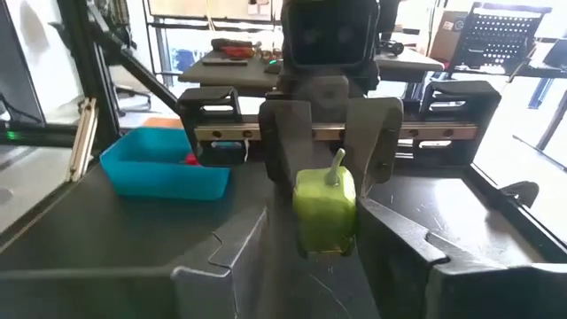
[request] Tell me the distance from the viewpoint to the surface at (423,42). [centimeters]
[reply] 223.8
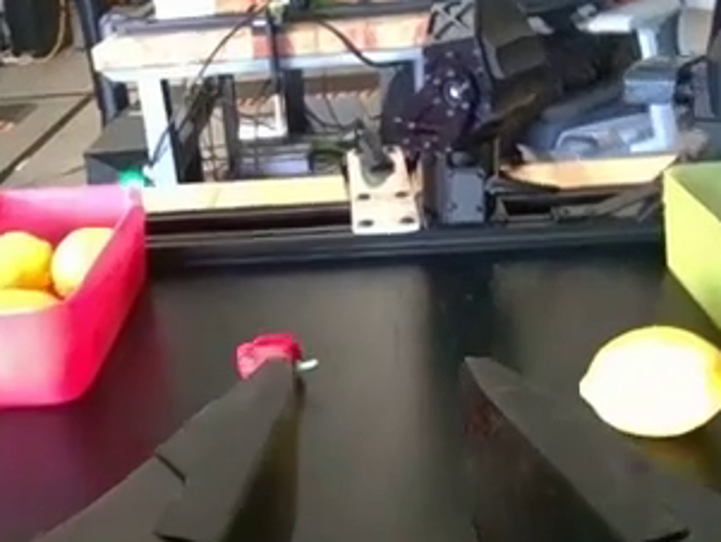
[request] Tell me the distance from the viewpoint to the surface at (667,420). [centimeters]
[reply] 37.5
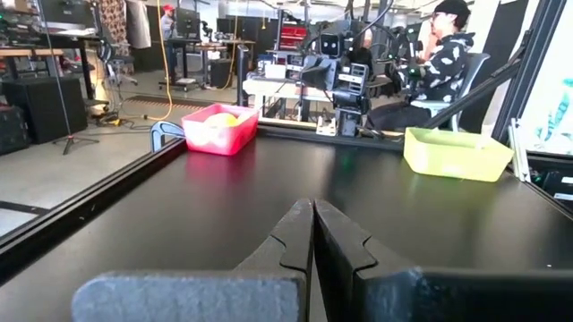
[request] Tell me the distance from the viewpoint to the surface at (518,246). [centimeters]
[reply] 38.9
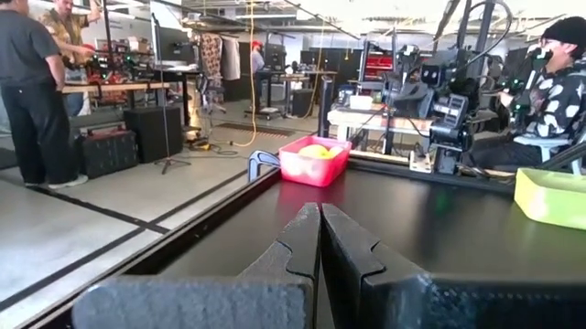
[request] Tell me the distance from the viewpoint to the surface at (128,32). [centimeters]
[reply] 396.9
